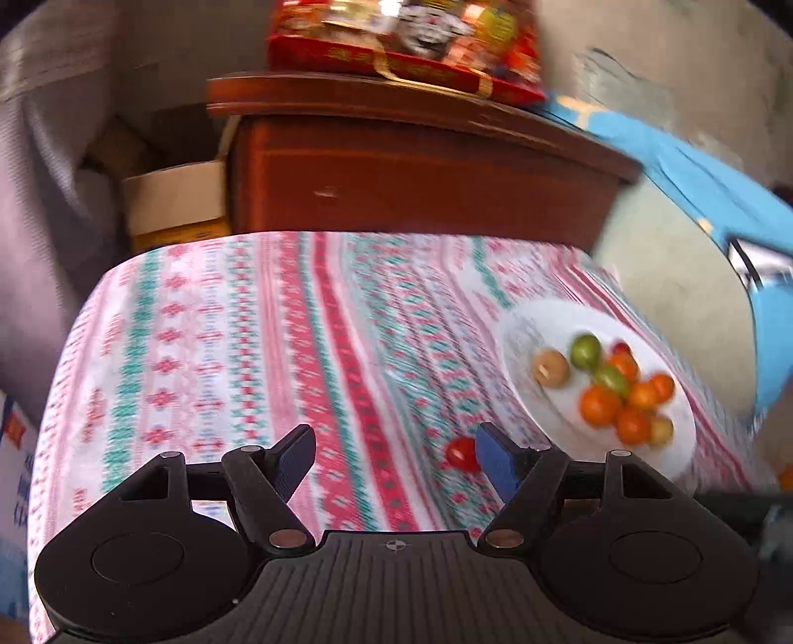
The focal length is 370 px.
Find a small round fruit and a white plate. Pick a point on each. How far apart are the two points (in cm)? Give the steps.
Small round fruit: pixel (549, 365), depth ≈ 24.9 cm
White plate: pixel (538, 325), depth ≈ 30.9 cm
Gap in the image plane ≈ 3.5 cm
Depth gap = 30.9 - 24.9 = 6.0 cm
Distance = √(gap in the image plane² + depth gap²) = √(3.5² + 6.0²) = 6.9 cm
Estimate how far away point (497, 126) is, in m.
0.276
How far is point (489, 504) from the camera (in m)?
0.188
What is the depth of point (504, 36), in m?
0.371
